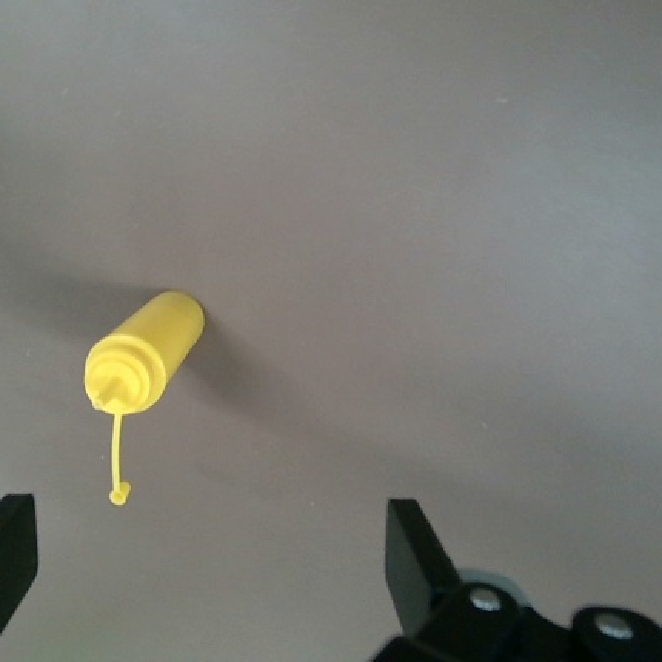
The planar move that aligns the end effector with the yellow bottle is 2 in left and 0 in up.
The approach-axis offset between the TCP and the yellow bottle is 7 in.
